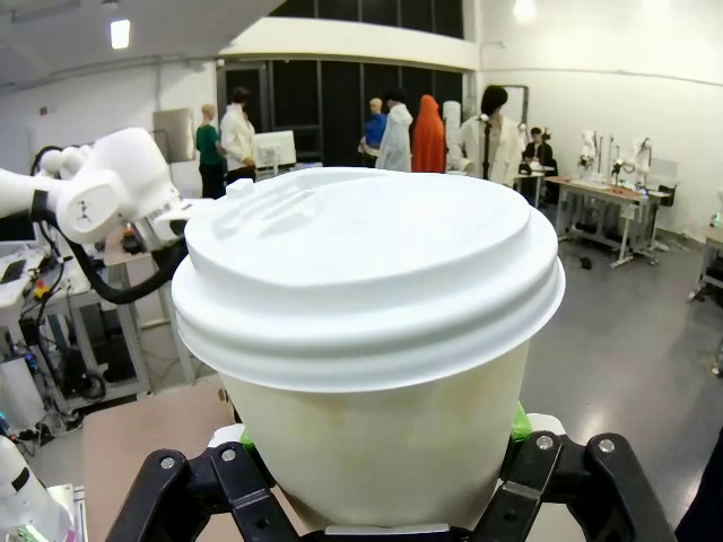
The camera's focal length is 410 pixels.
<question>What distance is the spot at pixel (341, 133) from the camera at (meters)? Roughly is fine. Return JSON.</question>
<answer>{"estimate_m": 7.0}</answer>
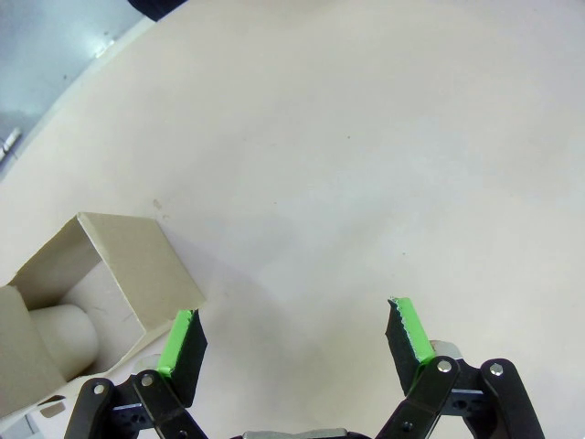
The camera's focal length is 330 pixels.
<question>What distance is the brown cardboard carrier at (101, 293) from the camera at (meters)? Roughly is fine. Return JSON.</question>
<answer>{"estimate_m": 0.3}</answer>
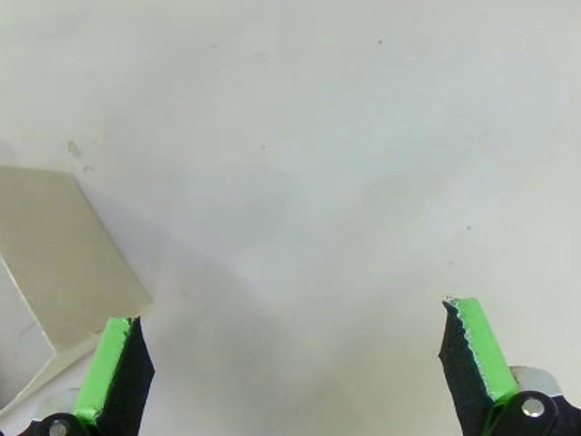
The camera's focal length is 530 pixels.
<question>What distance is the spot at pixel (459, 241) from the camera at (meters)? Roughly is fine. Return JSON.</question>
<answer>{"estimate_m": 0.2}</answer>
